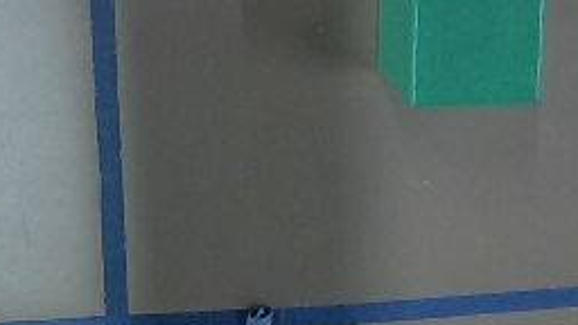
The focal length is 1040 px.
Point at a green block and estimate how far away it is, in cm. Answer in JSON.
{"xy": [461, 16], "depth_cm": 38.6}
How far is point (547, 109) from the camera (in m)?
0.442
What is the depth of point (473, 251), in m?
0.457
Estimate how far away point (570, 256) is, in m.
0.460
